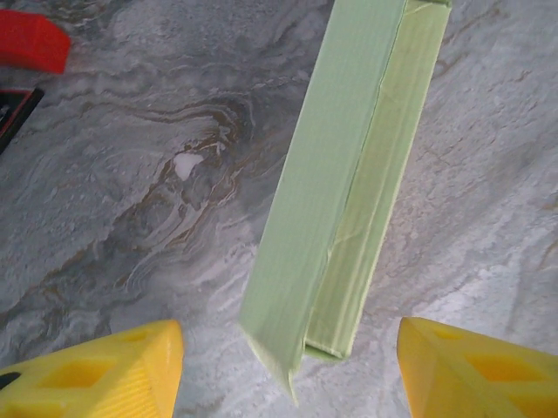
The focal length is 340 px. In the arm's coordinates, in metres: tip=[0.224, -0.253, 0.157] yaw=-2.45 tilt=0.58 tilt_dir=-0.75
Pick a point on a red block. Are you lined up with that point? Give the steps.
Red block: pixel (33, 43)
Where the gripper would land: (294, 319)
Gap right in the picture ≈ -0.183 m
Gap up in the picture ≈ 0.167 m
Picture right, in the arm's axes = (cos(yaw), sin(yaw)) = (cos(-2.45), sin(-2.45)) = (-0.770, -0.638)
Picture up, in the arm's axes = (-sin(yaw), cos(yaw)) = (0.638, -0.770)
Move = gap right · picture right + gap up · picture up = -0.183 · (-0.770, -0.638) + 0.167 · (0.638, -0.770) = (0.247, -0.012) m
Target = tip + move = (0.224, -0.253) + (0.247, -0.012) = (0.471, -0.265) m
Length of the move = √(0.247² + (-0.012)²) = 0.247 m
Lined up (within 0.02 m)? 0.247 ≥ 0.02, so no
